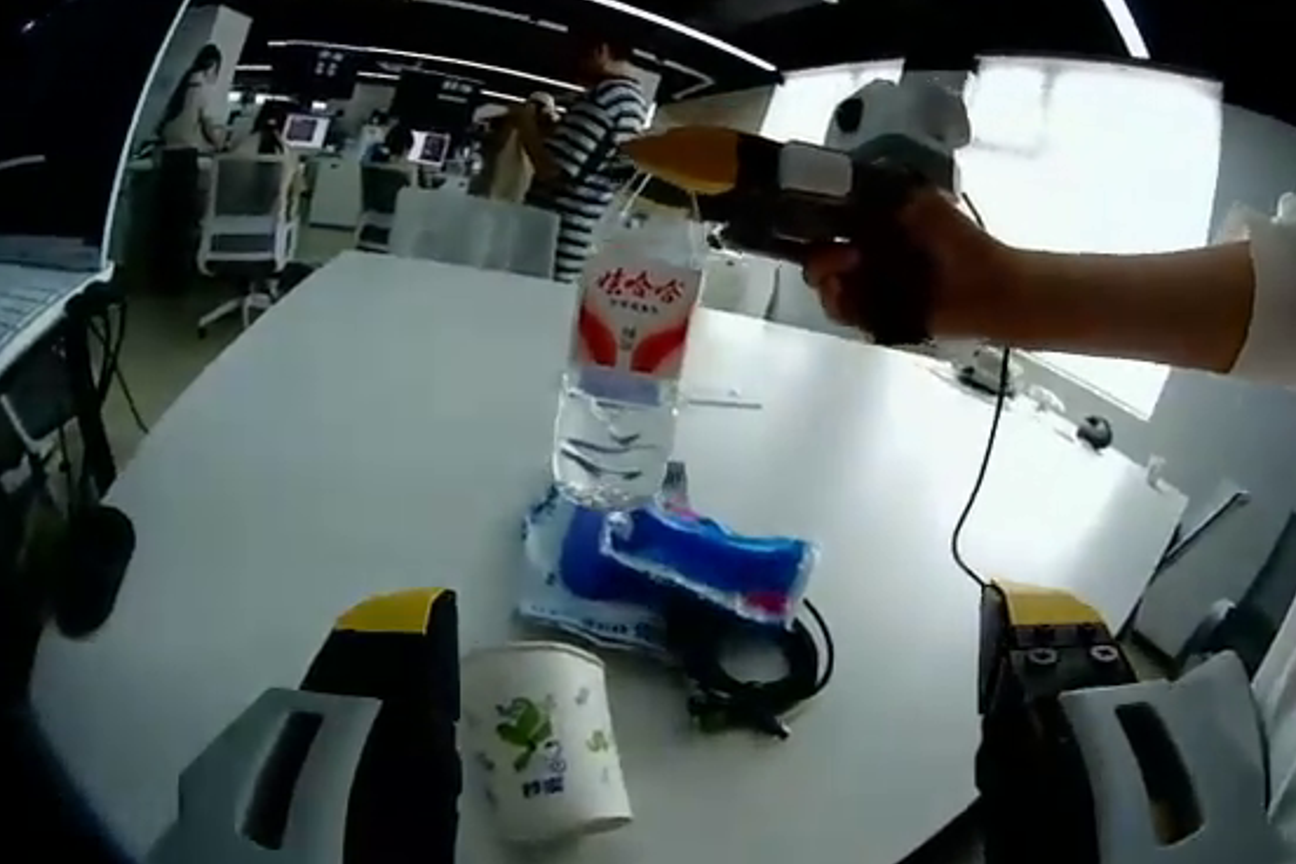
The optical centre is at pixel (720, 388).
Where would the paper cup be in the camera's coordinate system (x right, y down, z forward)? Give x, y, z in meters.
=> (-0.067, 0.138, 0.141)
Relative to the camera, what is the 3D location of the bottle? Give three values in meters along the axes x right, y down, z forward.
=> (-0.029, -0.039, 0.192)
